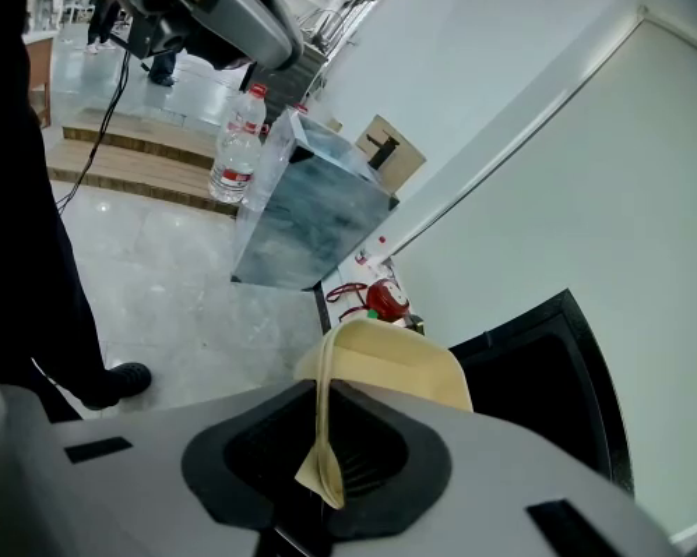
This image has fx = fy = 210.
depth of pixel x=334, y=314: 1.232 m
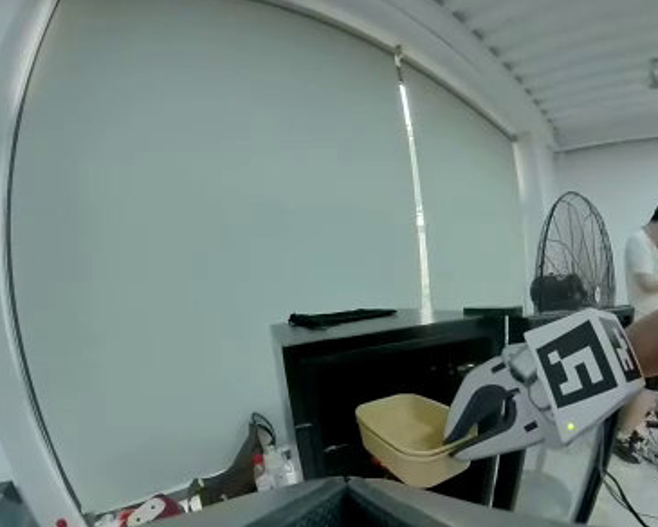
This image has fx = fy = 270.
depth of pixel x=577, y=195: 2.709 m
